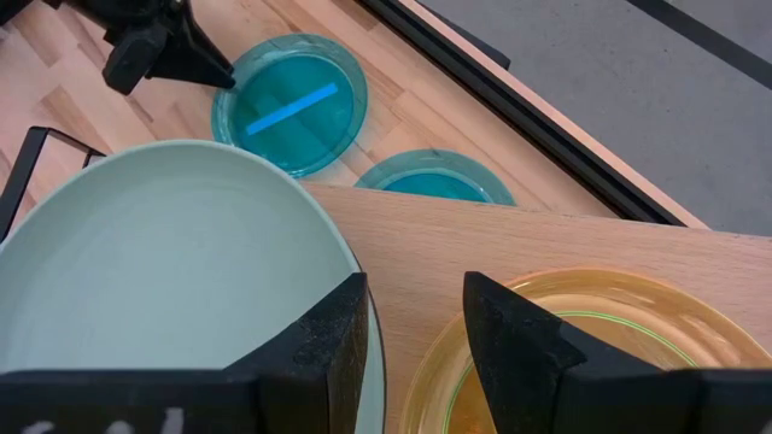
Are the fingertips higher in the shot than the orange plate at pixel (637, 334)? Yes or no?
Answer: Yes.
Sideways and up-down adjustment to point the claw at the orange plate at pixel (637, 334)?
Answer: Right by 10.0 centimeters, down by 5.1 centimeters.
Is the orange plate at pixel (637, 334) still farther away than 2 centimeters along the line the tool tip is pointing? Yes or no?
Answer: Yes.
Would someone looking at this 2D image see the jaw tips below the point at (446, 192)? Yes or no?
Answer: Yes.
